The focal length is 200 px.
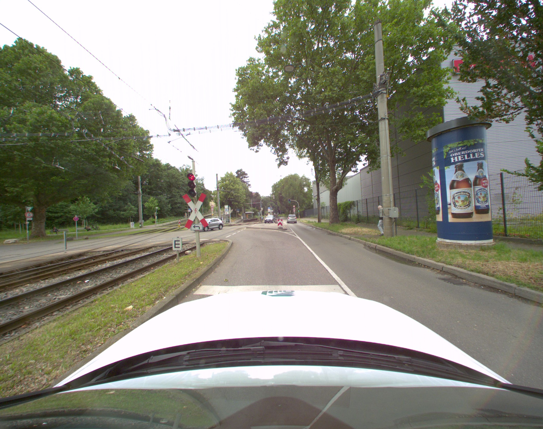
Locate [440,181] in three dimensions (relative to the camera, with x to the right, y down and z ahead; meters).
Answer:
(5.62, -1.08, 6.93)

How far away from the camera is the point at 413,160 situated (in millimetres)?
17547

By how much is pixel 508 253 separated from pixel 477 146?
3.27 meters

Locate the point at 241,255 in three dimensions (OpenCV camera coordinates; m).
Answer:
(-1.32, 1.59, 7.82)

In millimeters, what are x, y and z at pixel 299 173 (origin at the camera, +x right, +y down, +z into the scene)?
(8965, -14508, 75699)

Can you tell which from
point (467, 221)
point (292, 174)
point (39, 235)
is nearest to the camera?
point (467, 221)

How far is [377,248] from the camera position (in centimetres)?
903

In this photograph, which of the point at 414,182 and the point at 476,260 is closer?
the point at 476,260

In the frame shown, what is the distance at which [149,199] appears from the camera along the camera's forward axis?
52.8m

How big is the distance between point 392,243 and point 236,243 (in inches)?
292

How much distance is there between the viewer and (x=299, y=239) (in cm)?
1295

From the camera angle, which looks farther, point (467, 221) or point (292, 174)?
point (292, 174)

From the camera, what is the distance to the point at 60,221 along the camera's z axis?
42.1 m

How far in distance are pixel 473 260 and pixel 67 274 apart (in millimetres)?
12496

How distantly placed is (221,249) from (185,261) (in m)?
2.03

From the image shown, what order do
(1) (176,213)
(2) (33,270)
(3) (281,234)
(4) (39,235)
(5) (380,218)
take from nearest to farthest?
(2) (33,270) → (5) (380,218) → (3) (281,234) → (4) (39,235) → (1) (176,213)

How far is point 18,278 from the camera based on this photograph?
696 cm

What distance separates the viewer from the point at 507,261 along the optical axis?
16.0 ft

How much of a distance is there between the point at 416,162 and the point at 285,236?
13040mm

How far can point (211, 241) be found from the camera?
12.9 metres

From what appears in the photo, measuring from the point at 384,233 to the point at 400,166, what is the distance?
474 inches

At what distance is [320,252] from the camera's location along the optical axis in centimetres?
832

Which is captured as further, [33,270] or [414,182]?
[414,182]
